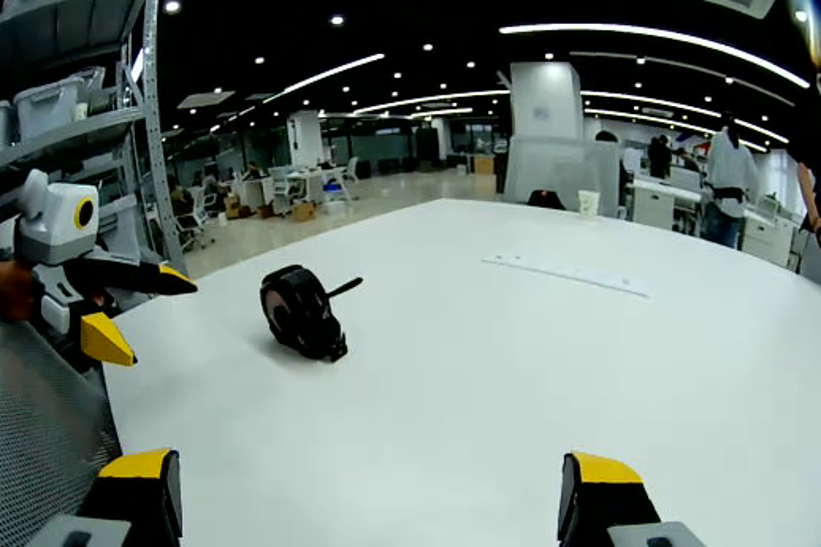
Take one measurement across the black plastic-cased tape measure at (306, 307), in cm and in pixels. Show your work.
Physical span ≈ 8.2 cm
Endpoints: (298, 350), (313, 274)
Span in pixels = √((313 - 298)² + (350 - 274)²) = 77 px
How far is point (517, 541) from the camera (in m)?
0.14
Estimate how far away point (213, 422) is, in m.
0.25
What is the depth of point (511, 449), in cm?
20.5
